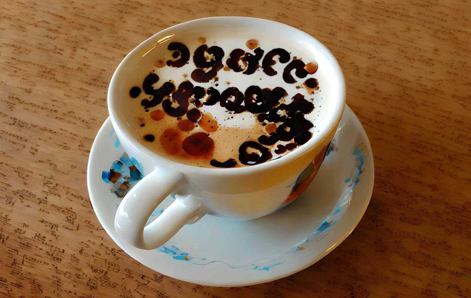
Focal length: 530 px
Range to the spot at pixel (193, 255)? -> 10.0 inches
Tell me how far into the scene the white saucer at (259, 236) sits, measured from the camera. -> 10.3 inches
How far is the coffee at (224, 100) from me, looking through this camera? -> 10.0 inches
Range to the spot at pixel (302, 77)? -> 10.2 inches
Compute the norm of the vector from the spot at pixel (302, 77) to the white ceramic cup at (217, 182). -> 3.0 inches
